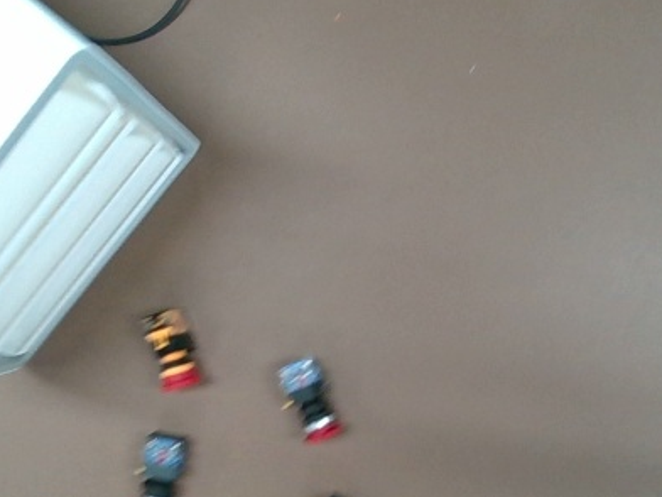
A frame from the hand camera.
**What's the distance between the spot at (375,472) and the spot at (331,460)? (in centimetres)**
Roughly 4.4 centimetres in a straight line.

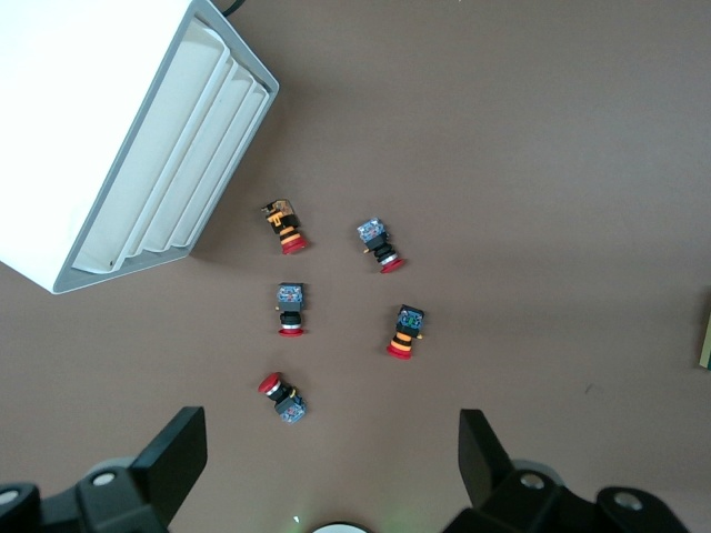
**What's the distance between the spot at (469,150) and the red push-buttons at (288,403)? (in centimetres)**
Roughly 46.4 centimetres in a straight line.

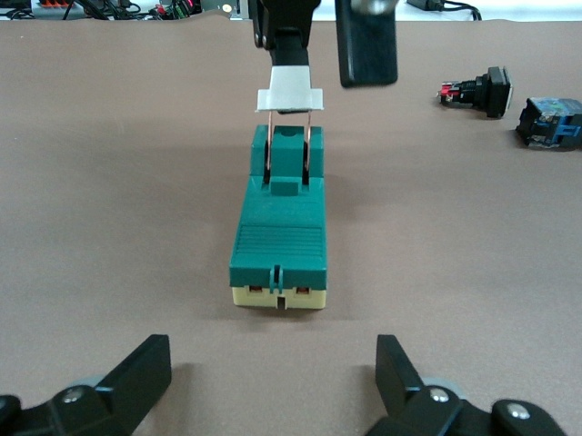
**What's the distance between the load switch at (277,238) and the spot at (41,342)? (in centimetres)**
Roughly 11.4 centimetres in a straight line.

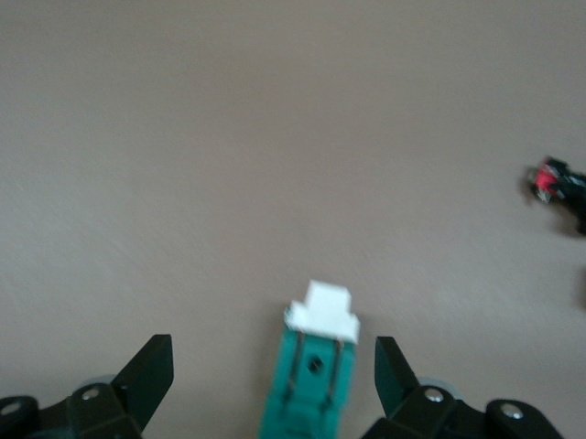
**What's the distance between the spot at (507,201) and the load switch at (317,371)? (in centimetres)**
Roughly 20.4 centimetres in a straight line.

